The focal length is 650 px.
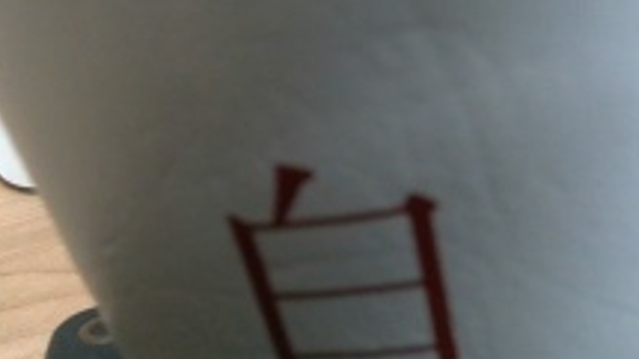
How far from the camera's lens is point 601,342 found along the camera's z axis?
2.18 inches

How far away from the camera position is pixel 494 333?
0.180 feet

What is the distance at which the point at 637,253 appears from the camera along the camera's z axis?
0.05 meters

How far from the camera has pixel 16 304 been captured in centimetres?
20.5

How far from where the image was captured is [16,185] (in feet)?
0.81

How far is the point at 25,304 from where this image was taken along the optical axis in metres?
0.21

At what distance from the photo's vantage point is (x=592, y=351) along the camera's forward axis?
0.06 meters

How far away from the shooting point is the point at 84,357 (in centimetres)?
7.6
